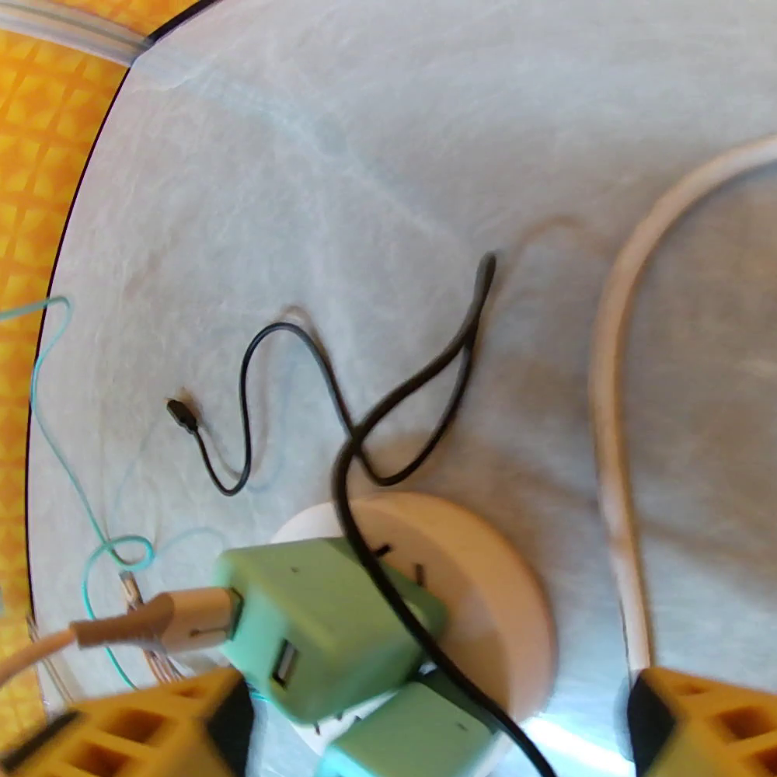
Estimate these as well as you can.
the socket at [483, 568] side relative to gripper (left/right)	right
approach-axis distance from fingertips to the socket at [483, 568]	0.04 m
